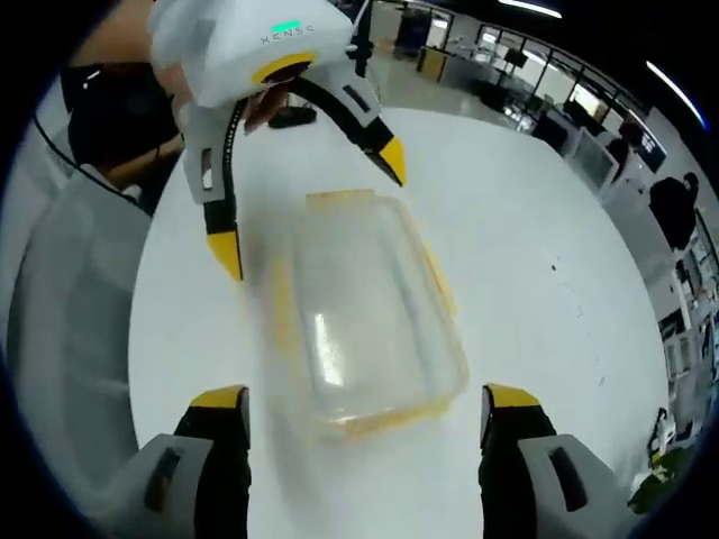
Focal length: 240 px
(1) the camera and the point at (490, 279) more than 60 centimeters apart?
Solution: No.
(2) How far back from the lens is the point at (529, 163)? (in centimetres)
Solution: Roughly 46.3 centimeters.
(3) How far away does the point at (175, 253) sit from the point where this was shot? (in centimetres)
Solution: Roughly 22.8 centimeters.
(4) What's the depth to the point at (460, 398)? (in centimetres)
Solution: Roughly 18.9 centimeters.
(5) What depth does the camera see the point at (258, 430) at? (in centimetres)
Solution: Roughly 15.8 centimeters.
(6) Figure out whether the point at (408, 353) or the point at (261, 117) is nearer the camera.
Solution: The point at (261, 117).
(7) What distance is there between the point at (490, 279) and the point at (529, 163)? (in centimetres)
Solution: Roughly 46.5 centimeters.
